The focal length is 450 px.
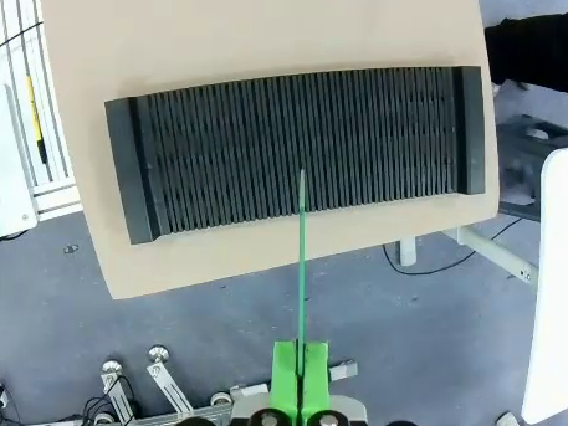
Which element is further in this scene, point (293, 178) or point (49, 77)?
point (49, 77)

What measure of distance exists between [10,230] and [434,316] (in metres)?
1.59

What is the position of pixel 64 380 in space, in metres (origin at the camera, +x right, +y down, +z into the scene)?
(-0.912, 0.673, 1.577)

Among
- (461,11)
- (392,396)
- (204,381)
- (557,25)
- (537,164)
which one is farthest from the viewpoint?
(392,396)

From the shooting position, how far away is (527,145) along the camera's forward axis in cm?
125.9

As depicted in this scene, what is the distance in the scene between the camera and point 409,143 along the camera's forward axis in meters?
0.57

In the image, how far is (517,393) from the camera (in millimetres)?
1946

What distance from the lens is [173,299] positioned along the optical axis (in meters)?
1.57

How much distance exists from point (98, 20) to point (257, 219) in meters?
0.34

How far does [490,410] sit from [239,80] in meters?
2.14

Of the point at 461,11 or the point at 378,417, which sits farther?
the point at 378,417

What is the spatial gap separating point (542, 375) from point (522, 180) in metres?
0.89

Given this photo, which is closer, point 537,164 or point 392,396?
point 537,164

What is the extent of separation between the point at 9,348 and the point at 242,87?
1614 millimetres

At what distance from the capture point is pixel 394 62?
0.57m

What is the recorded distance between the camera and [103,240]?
1.866 ft

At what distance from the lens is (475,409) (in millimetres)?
1923

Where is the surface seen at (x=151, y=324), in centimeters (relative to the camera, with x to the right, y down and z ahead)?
(-50.2, 41.4, 157.7)

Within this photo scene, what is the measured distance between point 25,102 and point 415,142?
0.60 meters

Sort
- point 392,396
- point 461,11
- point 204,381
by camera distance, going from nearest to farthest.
point 461,11, point 204,381, point 392,396

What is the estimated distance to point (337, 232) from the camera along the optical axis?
61.2 cm

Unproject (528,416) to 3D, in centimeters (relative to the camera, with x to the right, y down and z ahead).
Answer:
(53.8, 43.7, 79.3)

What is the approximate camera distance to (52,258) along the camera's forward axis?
146.8cm
